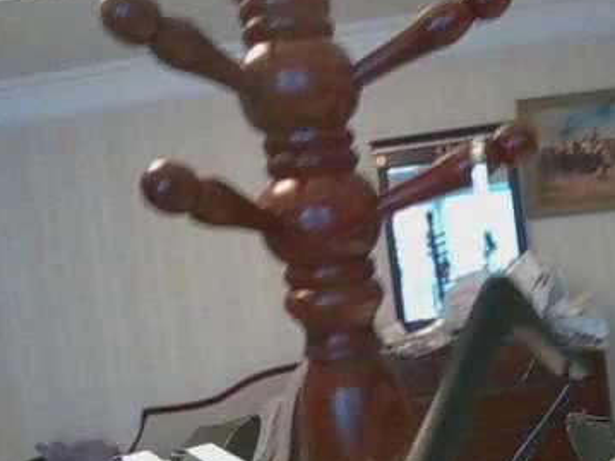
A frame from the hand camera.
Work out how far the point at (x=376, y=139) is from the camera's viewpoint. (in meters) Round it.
3.48
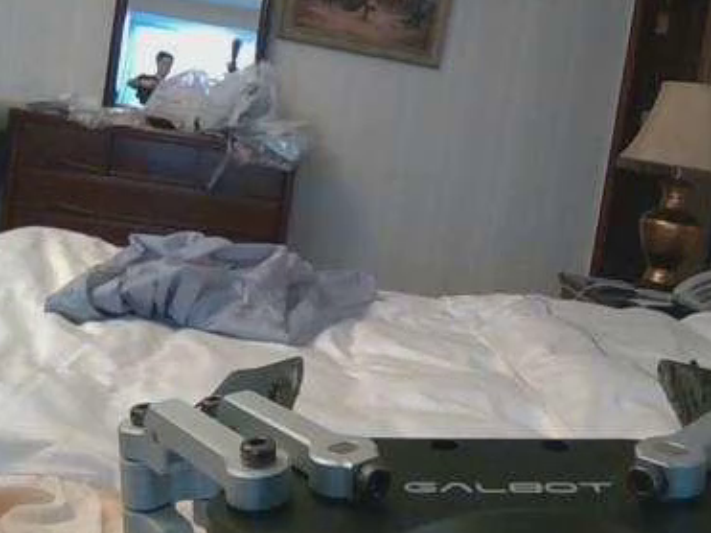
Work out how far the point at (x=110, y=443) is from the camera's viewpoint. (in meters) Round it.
0.80
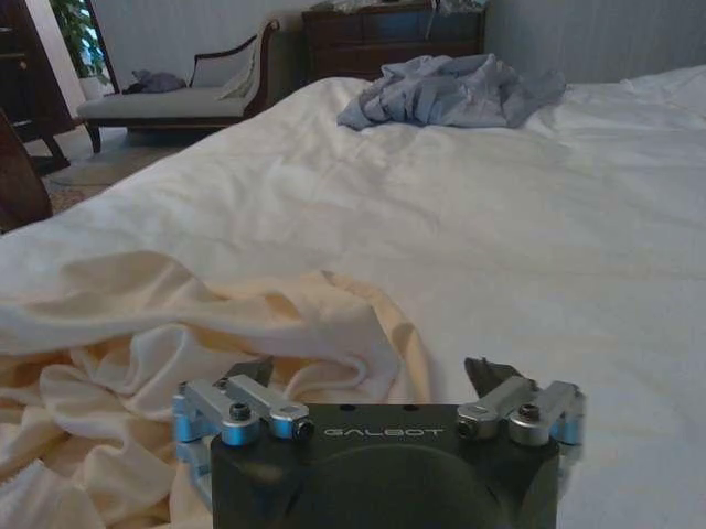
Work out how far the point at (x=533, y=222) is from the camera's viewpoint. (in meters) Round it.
0.51
